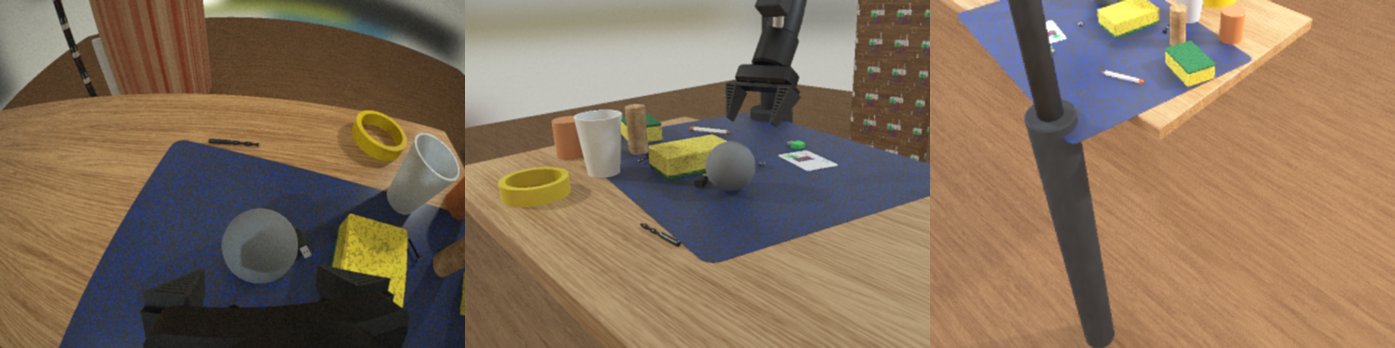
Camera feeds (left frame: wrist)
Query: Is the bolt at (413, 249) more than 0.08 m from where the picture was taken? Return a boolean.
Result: true
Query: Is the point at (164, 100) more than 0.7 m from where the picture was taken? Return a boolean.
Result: false
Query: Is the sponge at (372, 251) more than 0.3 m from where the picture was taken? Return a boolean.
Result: false
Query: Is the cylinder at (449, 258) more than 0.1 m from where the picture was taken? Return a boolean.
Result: true
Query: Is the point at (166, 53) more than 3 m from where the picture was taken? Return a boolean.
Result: false
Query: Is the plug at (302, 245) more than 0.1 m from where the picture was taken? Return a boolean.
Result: true
